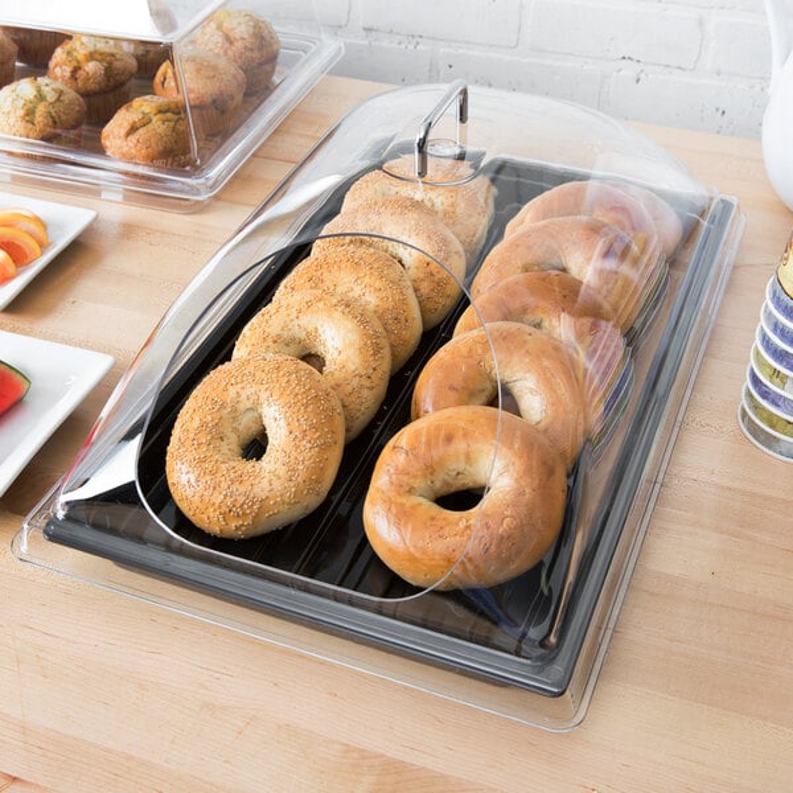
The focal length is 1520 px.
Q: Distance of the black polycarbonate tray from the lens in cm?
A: 91.9
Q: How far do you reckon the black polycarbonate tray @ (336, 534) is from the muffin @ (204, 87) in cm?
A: 53.7
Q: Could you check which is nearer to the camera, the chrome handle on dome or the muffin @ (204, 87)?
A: chrome handle on dome
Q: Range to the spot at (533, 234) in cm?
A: 103.8
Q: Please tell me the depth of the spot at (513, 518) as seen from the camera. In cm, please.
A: 86.9
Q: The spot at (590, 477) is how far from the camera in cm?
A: 93.1
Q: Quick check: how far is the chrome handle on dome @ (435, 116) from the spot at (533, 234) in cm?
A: 10.8
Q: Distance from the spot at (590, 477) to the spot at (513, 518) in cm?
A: 8.3
